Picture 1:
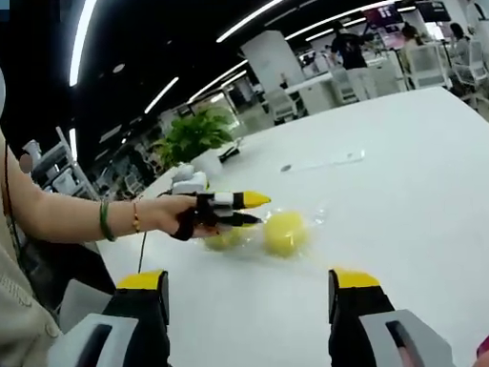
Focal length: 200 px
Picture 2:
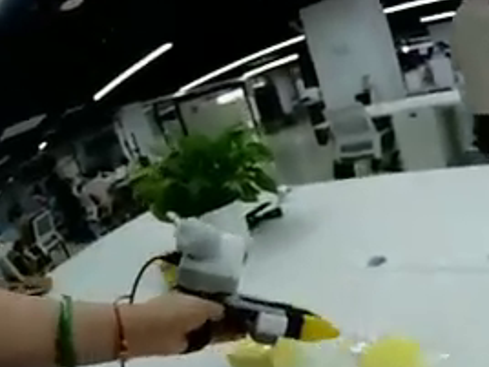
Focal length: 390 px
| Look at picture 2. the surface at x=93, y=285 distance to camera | 48.4 inches |
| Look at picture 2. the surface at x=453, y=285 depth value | 20.1 inches |
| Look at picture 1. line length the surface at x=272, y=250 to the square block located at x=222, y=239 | 4.9 inches |
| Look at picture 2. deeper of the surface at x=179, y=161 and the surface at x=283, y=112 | the surface at x=283, y=112 |
